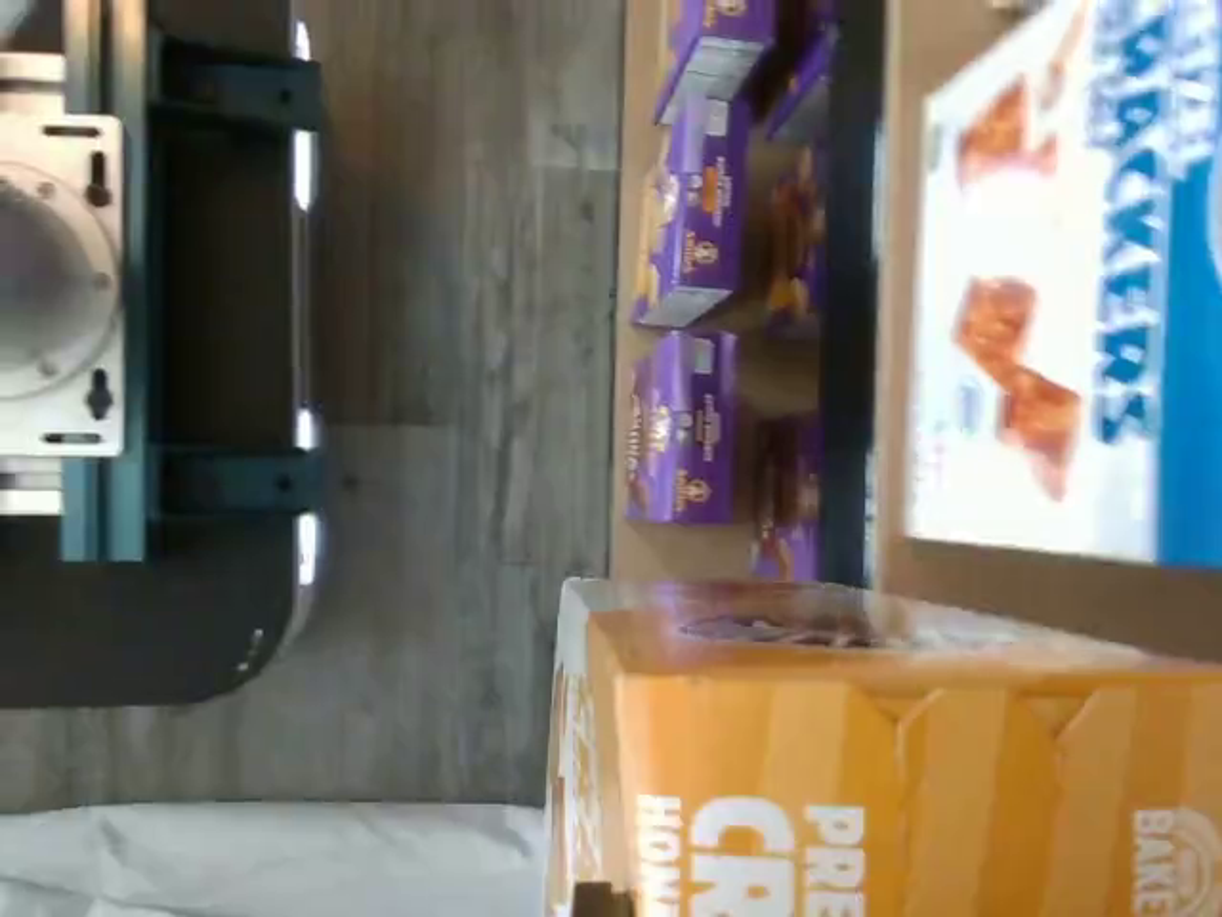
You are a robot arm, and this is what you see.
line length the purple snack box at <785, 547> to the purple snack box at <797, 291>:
20.9 cm
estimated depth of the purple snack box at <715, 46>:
85.2 cm
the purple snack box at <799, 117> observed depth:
98.6 cm
